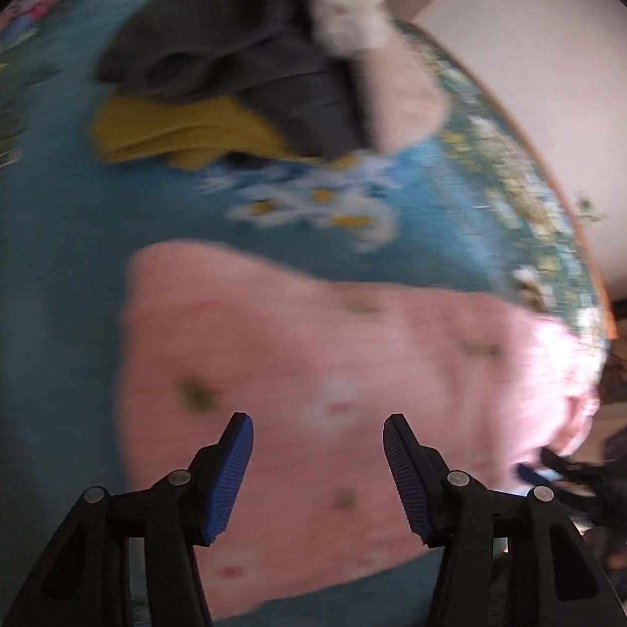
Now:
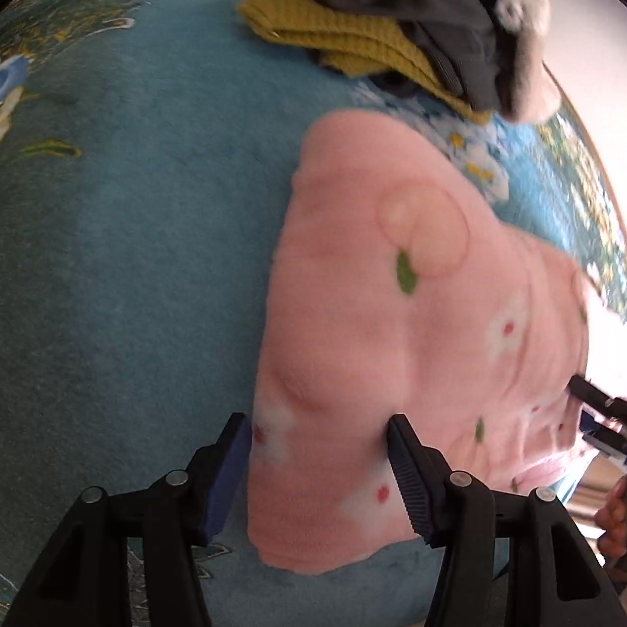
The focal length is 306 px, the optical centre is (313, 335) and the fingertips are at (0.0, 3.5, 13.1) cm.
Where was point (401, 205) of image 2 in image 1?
[187, 336]
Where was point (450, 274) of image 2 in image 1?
[241, 384]
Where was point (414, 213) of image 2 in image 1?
[198, 340]
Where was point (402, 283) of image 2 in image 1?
[198, 405]
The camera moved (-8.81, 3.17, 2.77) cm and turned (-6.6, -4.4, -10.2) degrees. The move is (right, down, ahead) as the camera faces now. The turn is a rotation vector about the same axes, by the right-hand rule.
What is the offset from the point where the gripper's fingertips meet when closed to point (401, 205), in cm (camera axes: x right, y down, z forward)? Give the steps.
Same point in image 1: (187, 336)
Lens distortion: too large to triangulate
Depth ~ 11.4 cm
Right of the camera ~ 3.6 cm
Down from the camera ~ -5.3 cm
From the fingertips = (right, down, depth) - fingertips = (3.6, -5.3, 11.4) - (0.0, 3.5, 13.1) = (3.6, -8.8, -1.7) cm
Between the fingers? no
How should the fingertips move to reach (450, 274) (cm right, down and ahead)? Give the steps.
Same point in image 1: (241, 384)
Lens distortion: too large to triangulate
Depth ~ 11.9 cm
Right of the camera ~ 5.8 cm
Down from the camera ~ -2.6 cm
From the fingertips = (right, down, depth) - fingertips = (5.8, -2.6, 11.9) - (0.0, 3.5, 13.1) = (5.8, -6.1, -1.2) cm
Between the fingers? no
